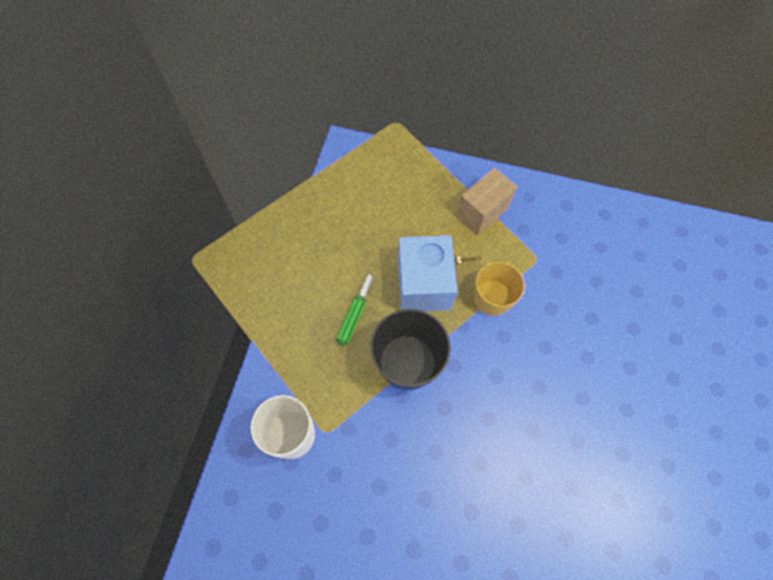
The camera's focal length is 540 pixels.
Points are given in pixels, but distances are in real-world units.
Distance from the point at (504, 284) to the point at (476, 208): 11.7 cm
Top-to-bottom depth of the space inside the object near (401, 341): 7.4 cm
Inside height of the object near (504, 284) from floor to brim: 5.0 cm
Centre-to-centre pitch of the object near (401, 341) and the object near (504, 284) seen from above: 15.6 cm
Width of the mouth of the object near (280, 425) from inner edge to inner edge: 6.5 cm
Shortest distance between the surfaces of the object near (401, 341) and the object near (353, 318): 4.5 cm
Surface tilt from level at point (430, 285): 0°
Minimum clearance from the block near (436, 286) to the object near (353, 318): 3.7 cm
